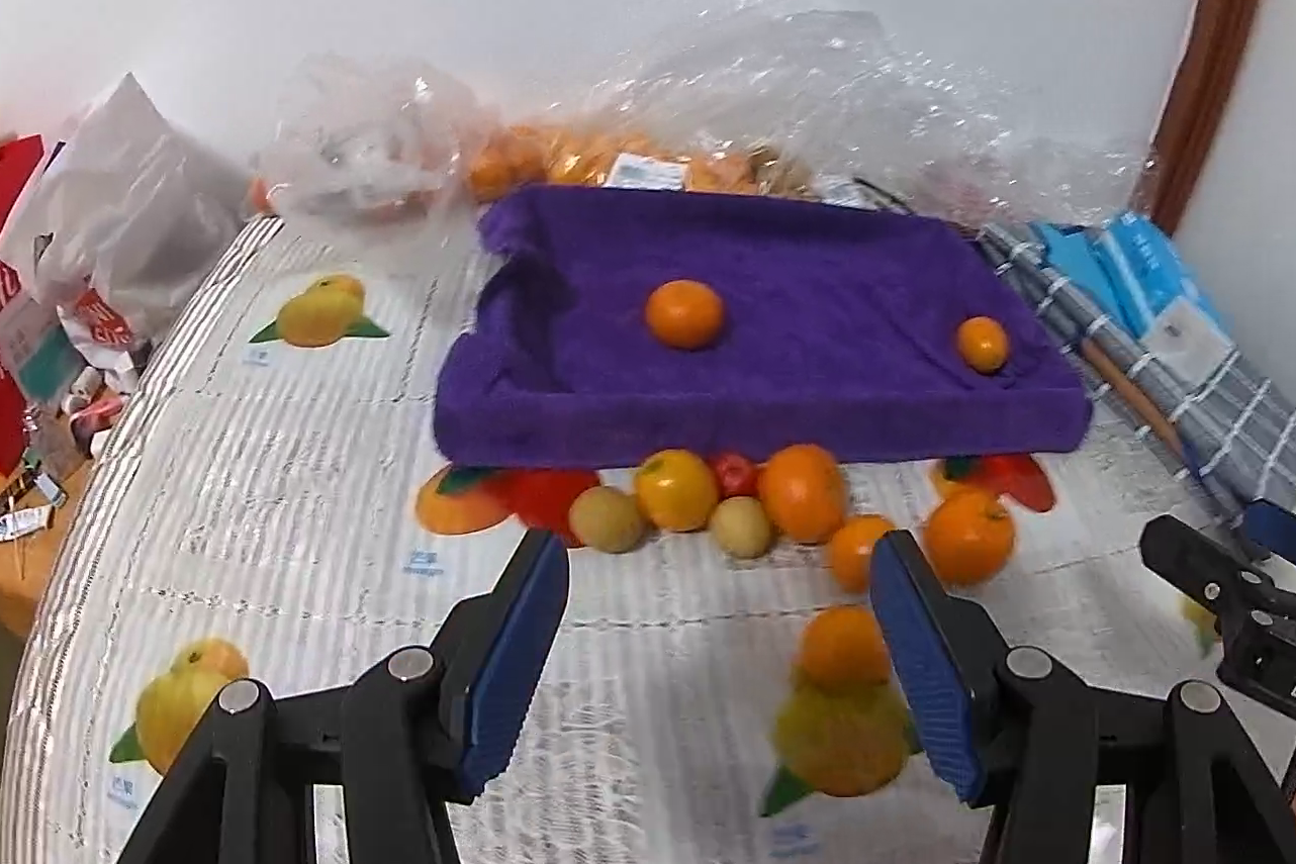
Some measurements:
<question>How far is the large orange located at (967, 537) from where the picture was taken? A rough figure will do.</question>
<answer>0.24 metres.</answer>
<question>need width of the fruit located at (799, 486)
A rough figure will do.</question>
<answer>0.03 metres.</answer>
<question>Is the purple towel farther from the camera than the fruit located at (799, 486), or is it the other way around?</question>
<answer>The purple towel.</answer>
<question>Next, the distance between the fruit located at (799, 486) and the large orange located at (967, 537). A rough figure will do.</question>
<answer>0.08 metres.</answer>
